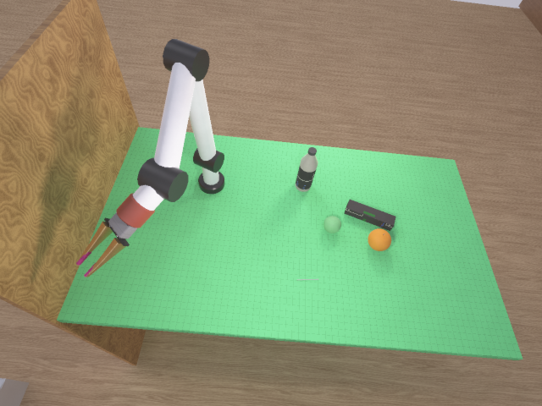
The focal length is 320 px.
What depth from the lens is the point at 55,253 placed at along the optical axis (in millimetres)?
916

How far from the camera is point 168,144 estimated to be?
726 millimetres

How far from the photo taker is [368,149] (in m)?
2.729

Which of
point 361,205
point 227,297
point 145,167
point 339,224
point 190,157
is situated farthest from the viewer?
point 190,157

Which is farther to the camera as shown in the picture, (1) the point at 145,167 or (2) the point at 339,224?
(2) the point at 339,224

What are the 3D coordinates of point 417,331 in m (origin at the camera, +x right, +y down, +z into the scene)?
(0.463, 0.406, 1.019)

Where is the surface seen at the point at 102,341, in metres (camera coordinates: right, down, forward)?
(-0.664, 0.544, 1.265)

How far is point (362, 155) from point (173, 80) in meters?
0.932

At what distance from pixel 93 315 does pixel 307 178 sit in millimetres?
838

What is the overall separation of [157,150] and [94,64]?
527 mm

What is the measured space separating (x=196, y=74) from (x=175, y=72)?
4.8cm

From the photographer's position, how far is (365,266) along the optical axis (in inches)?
44.52

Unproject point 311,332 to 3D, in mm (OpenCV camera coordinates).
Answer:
(124, 400, 990)

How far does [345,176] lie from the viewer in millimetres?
1353

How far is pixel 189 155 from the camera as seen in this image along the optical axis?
4.423 feet

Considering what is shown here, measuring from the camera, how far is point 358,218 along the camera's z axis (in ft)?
4.053

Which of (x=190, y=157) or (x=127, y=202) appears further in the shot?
(x=190, y=157)

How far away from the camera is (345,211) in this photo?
4.047 ft

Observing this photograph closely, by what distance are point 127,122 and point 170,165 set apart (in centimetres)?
71.9

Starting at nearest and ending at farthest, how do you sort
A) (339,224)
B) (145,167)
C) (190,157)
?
1. (145,167)
2. (339,224)
3. (190,157)

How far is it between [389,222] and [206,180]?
2.298 feet

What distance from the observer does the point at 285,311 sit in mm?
1020
